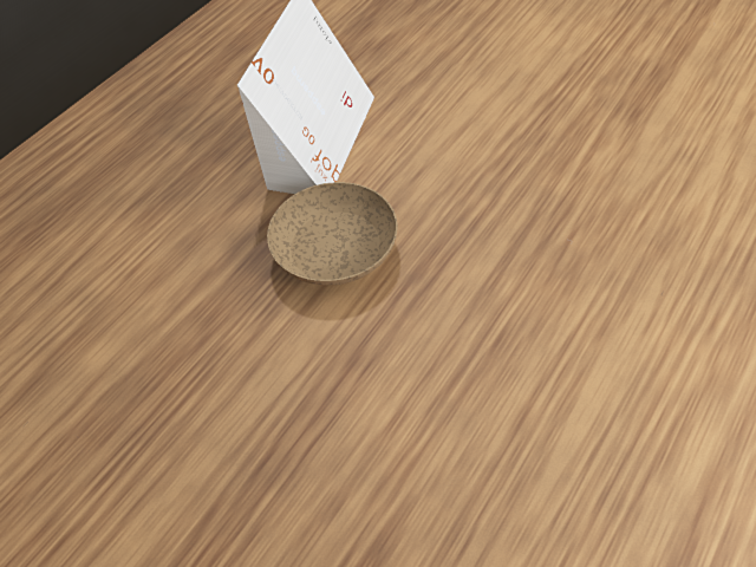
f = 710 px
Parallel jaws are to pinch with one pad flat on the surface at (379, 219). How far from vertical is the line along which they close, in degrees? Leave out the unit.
45

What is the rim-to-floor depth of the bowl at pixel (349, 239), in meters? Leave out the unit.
0.018

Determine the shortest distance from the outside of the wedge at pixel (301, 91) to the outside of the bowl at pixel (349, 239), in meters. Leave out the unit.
0.012

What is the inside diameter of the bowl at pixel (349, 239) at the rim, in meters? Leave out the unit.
0.089

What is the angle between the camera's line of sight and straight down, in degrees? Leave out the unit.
37

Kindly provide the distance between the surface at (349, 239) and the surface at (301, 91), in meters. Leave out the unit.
0.120

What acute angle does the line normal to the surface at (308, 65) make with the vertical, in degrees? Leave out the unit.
63

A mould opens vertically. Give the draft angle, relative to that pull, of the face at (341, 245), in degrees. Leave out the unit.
90

